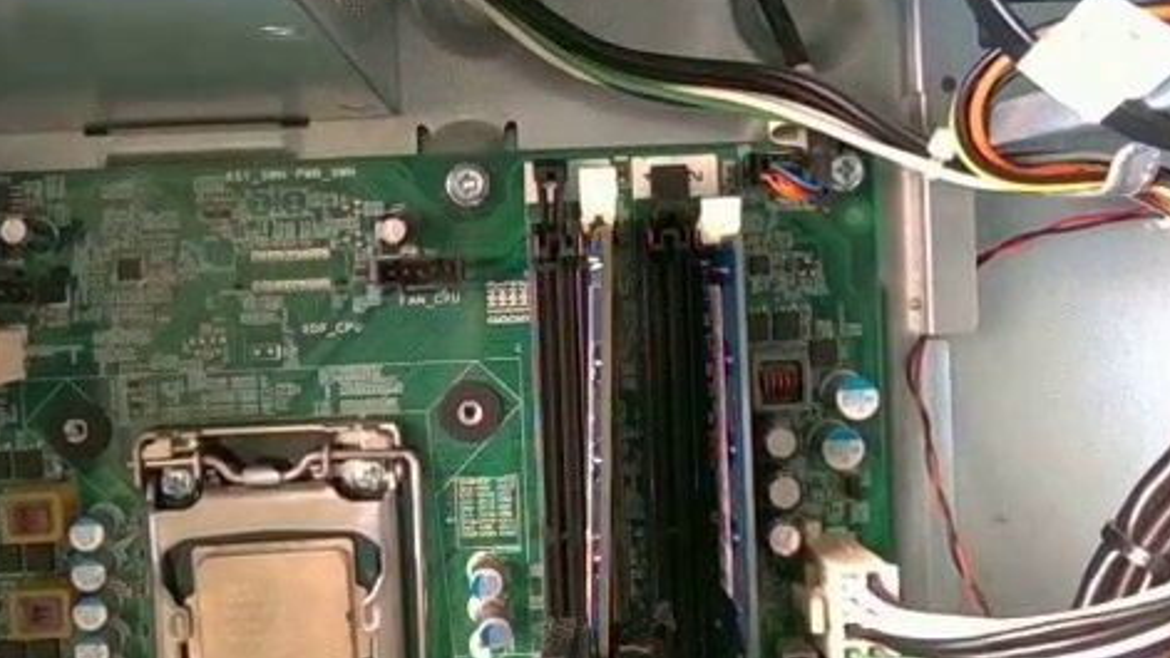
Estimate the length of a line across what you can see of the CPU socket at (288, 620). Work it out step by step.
True size ~ 4.7 cm
Edges: (154, 628), (407, 613)
Size in the image = sqrt((407 - 154)**2 + (628 - 613)**2) = 253 px
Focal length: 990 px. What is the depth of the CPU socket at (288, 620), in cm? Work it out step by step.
Depth = focal length * true size / size in the image = 990 * 4.7 / 253 = 18.4 cm
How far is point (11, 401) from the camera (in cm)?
18.7
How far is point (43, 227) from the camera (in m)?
0.187
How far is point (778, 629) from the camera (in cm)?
18.6
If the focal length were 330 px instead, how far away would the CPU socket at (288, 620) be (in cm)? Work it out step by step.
Depth = focal length * true size / size in the image = 330 * 4.7 / 253 = 6.1 cm
